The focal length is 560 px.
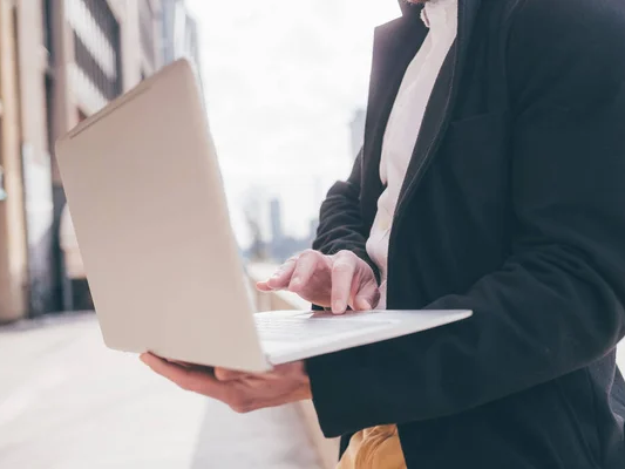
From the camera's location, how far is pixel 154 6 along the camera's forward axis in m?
27.9

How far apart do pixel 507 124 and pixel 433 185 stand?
0.36 feet

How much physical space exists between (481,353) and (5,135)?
1215 centimetres

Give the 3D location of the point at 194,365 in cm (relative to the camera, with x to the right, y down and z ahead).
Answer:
(-13, 14, 62)

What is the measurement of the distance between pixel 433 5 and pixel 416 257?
16.6 inches

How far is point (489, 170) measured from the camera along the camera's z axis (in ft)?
2.14

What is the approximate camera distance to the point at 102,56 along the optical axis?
57.6 feet

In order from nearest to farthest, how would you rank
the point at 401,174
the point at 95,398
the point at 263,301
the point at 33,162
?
1. the point at 401,174
2. the point at 95,398
3. the point at 263,301
4. the point at 33,162

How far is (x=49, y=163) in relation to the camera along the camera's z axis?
42.8 feet

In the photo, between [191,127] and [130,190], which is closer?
[191,127]

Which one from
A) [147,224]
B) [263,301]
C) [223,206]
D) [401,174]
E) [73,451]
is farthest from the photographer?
[263,301]

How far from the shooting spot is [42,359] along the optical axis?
6.39m

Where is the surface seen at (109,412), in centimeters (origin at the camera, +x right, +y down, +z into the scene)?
(-142, 125, 398)

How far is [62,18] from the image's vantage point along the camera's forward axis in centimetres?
1344

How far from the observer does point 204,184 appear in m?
0.45

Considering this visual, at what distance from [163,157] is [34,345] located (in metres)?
8.12

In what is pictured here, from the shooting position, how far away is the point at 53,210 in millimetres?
12933

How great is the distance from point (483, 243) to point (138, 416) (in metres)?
3.69

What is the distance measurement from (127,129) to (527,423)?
532mm

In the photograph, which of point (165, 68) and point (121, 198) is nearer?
point (165, 68)

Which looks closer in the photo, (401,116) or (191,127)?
(191,127)

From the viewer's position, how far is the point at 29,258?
1162cm

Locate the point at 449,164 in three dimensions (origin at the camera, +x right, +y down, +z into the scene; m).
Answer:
(0.17, -0.09, 0.68)
